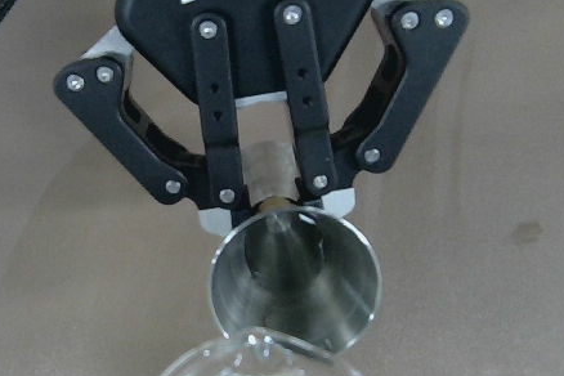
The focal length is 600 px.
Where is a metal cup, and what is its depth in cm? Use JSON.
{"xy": [295, 271], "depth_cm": 20.0}
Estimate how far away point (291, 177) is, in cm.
20.2
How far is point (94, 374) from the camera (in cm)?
34.6
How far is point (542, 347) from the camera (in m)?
0.333
